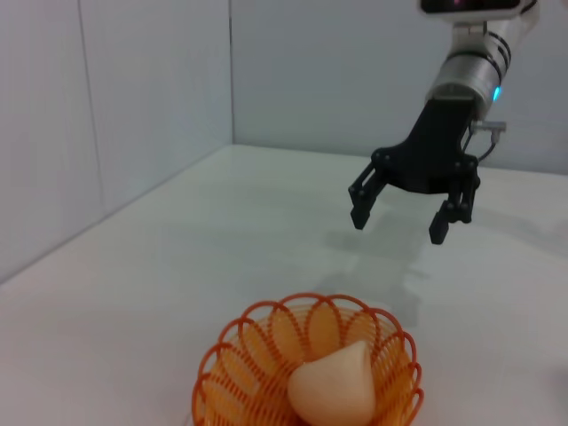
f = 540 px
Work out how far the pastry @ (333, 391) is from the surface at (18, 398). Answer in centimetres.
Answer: roughly 22.1 cm
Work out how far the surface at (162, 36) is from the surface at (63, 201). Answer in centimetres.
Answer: roughly 26.9 cm
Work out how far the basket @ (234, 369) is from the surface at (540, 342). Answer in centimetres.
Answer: roughly 26.5 cm
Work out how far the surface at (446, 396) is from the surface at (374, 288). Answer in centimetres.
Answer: roughly 15.0 cm
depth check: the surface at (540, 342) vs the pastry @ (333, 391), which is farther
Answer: the surface at (540, 342)
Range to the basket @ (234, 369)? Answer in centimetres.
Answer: roughly 36.4 cm
